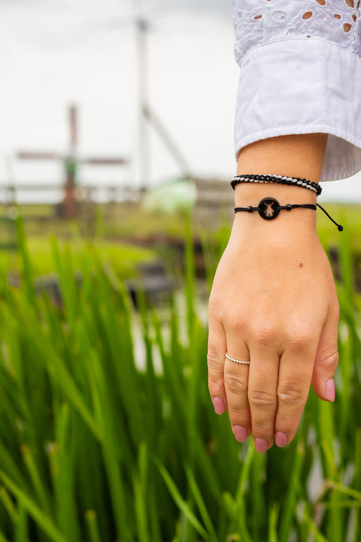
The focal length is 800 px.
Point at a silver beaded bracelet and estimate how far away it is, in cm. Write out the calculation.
Location: (277, 181)
Edge pixels: (234, 177), (319, 185)
Size in the image = √((319 − 234)² + (185 − 177)²) = 85 px
Physical size ≈ 5.8 cm
Depth = focal length × physical size / size in the image = 800 × 5.8 / 85 = 54.6 cm
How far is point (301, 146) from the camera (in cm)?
55.5
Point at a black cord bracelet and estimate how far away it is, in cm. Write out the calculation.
Location: (275, 209)
Edge pixels: (236, 207), (343, 227)
Size in the image = √((343 − 236)² + (227 − 207)²) = 109 px
Physical size ≈ 7.4 cm
Depth = focal length × physical size / size in the image = 800 × 7.4 / 109 = 54.3 cm
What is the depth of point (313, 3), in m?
0.564
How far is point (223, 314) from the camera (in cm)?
55.3
